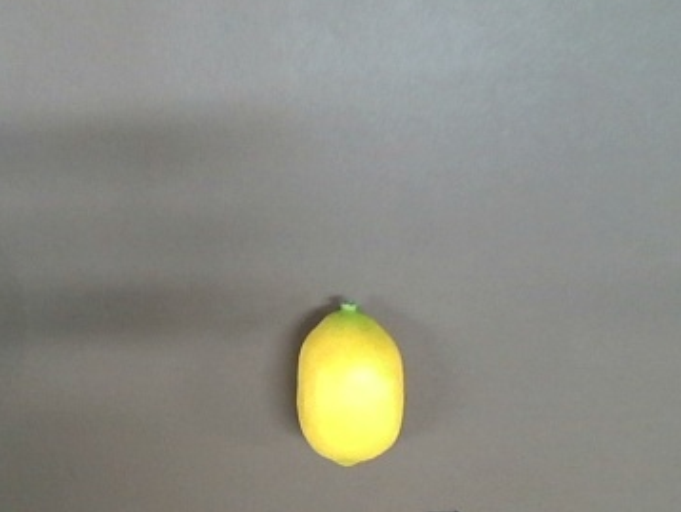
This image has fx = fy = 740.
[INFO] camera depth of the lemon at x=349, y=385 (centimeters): 38.6
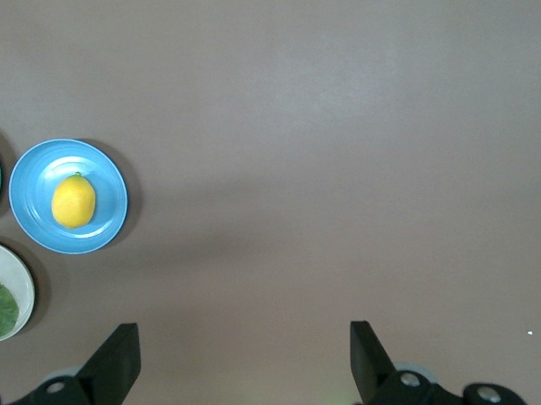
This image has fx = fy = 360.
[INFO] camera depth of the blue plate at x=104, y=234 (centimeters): 61.6
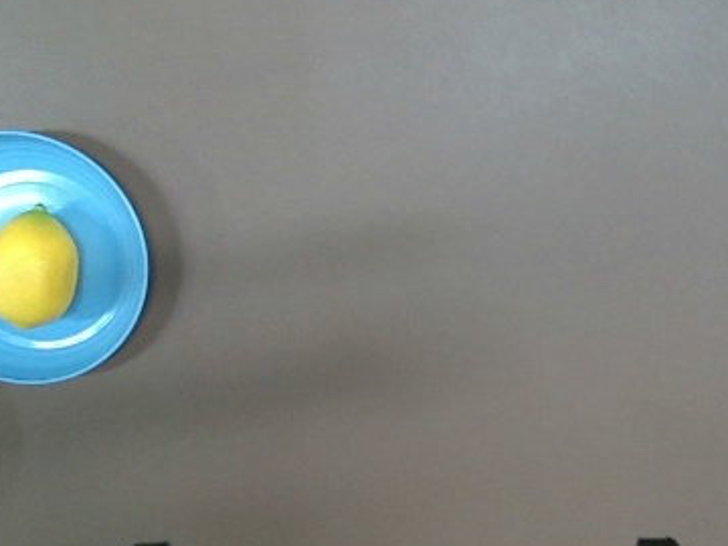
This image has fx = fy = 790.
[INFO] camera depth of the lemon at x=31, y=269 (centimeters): 59.2
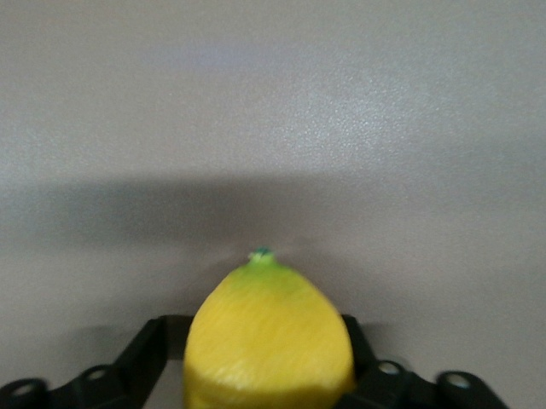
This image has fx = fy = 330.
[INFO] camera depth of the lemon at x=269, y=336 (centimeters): 10.7
